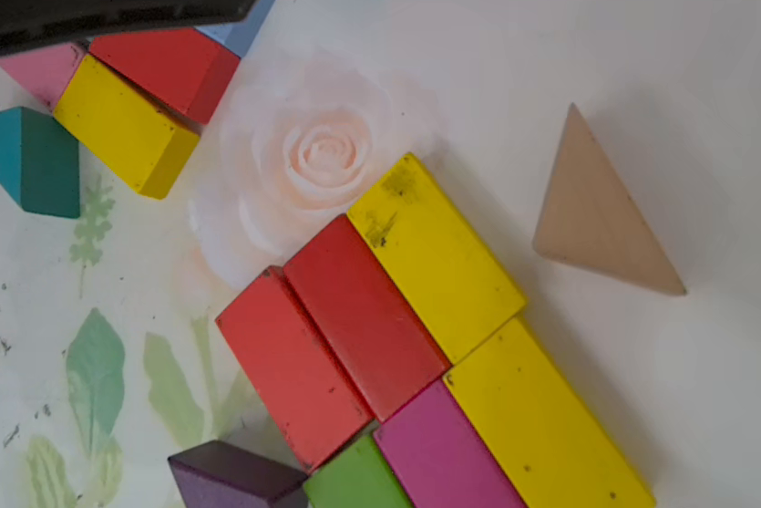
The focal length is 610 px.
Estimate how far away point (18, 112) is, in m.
0.251
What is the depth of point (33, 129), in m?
0.254
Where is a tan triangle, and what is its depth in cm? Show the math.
Location: (595, 234)
Edges: (537, 253), (630, 197)
Size in the image = sqrt((630 - 537)^2 + (253 - 197)^2) = 109 px
Actual size ≈ 3.0 cm
Distance = focal length * actual size / size in the image = 610 * 3.0 / 109 = 16.8 cm
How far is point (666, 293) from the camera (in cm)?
17.7
